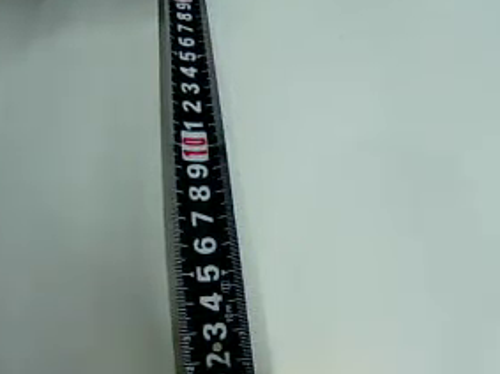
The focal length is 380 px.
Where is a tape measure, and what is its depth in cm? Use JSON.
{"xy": [212, 330], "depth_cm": 11.4}
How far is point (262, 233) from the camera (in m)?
0.14
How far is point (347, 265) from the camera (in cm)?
13.8
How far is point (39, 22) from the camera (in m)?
0.19
